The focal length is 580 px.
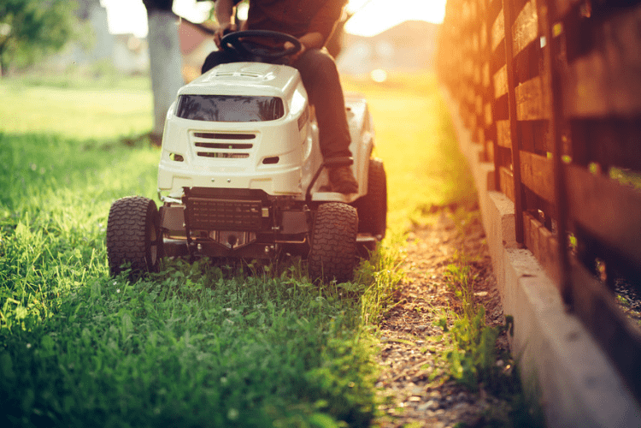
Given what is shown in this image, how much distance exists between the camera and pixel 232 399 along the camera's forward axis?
1.89 m

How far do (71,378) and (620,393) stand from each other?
5.78 feet

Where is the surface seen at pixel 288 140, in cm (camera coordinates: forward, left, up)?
(295, 16, 37)

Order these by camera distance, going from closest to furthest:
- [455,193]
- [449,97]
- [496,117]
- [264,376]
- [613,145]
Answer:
[613,145] < [264,376] < [496,117] < [455,193] < [449,97]

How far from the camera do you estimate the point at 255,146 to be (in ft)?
9.53

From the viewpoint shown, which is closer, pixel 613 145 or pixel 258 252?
pixel 613 145

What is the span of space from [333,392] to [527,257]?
1154mm

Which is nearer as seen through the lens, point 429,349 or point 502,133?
point 429,349

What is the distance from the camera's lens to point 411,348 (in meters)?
2.64

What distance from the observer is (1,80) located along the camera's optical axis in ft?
97.5

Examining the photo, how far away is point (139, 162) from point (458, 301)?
501 centimetres

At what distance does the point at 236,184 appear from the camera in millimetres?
2889

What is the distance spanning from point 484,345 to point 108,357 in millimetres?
1483

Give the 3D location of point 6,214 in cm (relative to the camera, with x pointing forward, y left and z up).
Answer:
(438, 236, 0)

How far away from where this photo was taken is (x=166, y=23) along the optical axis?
821cm

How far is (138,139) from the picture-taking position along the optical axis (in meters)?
9.06

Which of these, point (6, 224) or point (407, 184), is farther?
point (407, 184)

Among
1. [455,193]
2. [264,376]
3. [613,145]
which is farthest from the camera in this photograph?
[455,193]

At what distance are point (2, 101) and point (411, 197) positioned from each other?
1517 centimetres

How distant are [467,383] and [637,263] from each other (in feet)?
3.15

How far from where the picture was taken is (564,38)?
1764 mm

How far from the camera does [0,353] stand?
232cm

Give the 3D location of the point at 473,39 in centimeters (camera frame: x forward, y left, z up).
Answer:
(586, -154, 175)
